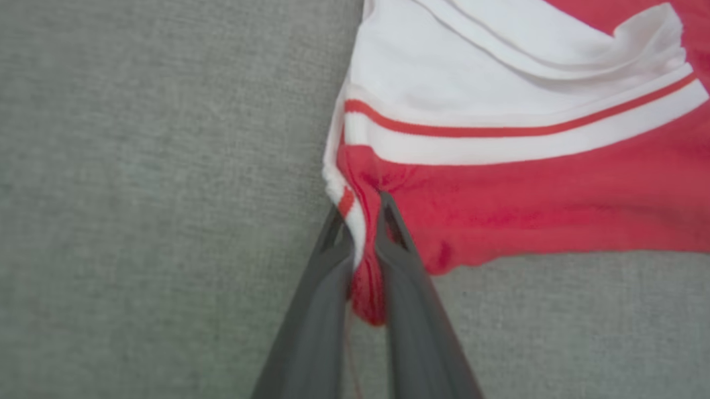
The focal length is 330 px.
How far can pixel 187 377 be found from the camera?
0.100 meters

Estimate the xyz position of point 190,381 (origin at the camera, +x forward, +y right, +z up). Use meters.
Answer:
(0.100, -0.048, -0.054)

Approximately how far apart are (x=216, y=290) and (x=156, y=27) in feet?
0.313

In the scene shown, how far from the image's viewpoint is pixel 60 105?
0.351ft

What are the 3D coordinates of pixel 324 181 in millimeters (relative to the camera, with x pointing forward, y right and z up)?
(112, -10, 6)

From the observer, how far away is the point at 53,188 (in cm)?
10.3

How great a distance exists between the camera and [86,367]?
3.82 inches

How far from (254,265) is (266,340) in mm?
23

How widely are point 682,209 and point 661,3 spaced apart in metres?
0.108

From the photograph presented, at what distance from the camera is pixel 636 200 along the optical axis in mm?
124

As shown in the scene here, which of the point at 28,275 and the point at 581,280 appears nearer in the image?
the point at 28,275

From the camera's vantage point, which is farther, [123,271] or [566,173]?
[566,173]

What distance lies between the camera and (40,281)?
0.323 ft

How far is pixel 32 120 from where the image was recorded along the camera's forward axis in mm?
105

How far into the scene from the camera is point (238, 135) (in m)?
0.112

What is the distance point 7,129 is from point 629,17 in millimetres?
254

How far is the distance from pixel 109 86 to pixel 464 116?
0.411 ft

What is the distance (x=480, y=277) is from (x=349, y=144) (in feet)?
0.215

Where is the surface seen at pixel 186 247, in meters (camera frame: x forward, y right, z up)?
(0.105, -0.052, -0.015)

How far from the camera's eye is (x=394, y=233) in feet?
0.295
